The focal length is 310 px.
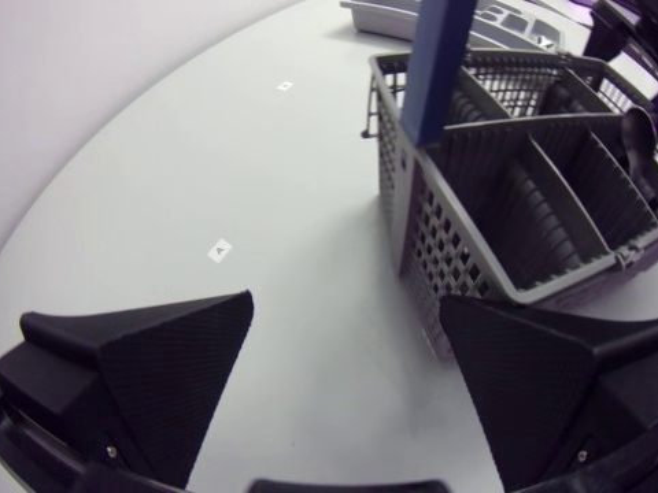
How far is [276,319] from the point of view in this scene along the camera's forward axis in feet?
0.669

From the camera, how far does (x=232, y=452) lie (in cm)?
16.0

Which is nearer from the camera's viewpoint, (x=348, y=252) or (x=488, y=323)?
(x=488, y=323)

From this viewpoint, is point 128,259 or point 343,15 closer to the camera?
point 128,259

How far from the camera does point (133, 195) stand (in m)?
0.285

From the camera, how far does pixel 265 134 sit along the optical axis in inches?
11.88

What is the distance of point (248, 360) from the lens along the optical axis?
7.53 inches

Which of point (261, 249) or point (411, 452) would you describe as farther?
point (261, 249)

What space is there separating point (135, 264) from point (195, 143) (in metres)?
0.153

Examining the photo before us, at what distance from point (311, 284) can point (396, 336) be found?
68mm

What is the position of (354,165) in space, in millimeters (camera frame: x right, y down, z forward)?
(22, -71, 265)

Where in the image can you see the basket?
[539,206]

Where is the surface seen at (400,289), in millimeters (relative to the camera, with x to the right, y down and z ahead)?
(48, 29, 204)

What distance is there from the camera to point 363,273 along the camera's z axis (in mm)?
214

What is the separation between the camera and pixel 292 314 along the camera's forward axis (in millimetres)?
205

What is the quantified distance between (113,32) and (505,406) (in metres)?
0.602

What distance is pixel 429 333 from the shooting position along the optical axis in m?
0.177

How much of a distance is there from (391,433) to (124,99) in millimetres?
585
